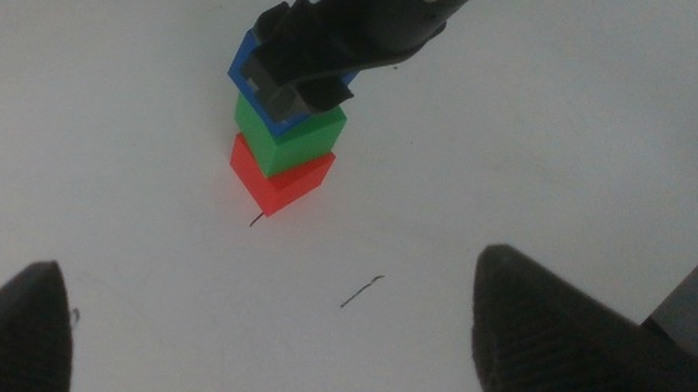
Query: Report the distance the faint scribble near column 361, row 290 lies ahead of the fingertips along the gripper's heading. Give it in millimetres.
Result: approx. 288 millimeters
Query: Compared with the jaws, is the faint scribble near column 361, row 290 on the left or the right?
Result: right
